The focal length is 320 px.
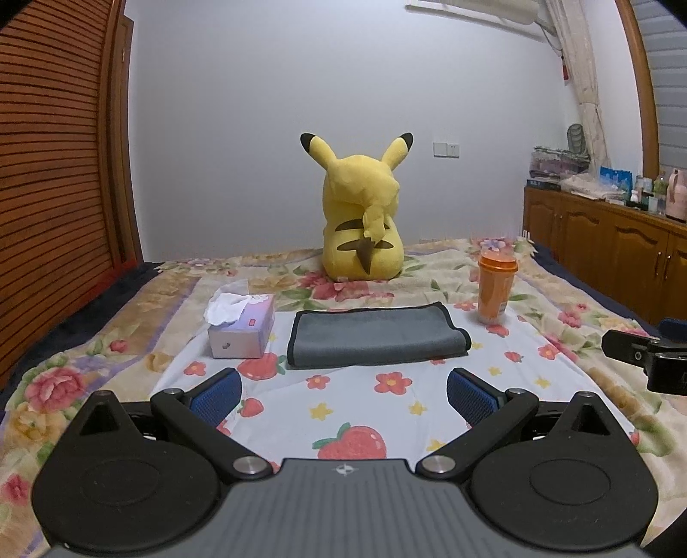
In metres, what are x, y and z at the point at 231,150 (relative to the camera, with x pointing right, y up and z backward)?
(-0.675, 0.854, -1.640)

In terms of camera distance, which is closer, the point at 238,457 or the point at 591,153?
the point at 238,457

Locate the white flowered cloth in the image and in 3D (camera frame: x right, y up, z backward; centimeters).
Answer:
(344, 404), at (-0.4, -14.3, -41.1)

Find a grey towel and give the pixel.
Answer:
(378, 337)

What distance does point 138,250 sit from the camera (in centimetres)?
171.7

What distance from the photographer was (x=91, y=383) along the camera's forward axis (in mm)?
390

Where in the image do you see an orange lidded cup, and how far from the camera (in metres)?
(496, 286), 0.572 metres

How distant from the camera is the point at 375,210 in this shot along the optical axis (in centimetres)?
81.5

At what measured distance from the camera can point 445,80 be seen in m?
1.568

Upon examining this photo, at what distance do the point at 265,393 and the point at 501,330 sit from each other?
1.492ft

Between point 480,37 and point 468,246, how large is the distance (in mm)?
1594

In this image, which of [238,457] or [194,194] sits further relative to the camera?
[194,194]

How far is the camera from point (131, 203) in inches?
63.68

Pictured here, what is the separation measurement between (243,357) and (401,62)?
1.877 metres

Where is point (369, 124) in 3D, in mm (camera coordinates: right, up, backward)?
(131, 1004, -1660)

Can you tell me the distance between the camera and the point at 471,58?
1504 millimetres

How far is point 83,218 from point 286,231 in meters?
1.277

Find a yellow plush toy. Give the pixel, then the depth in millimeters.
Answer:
(363, 215), 831 millimeters

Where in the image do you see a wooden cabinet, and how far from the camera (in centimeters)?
(610,253), 116.1 centimeters

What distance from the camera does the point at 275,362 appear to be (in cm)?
50.6

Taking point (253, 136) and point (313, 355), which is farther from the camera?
point (253, 136)

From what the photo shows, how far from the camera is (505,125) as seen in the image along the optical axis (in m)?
1.678

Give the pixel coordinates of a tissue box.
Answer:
[243, 326]
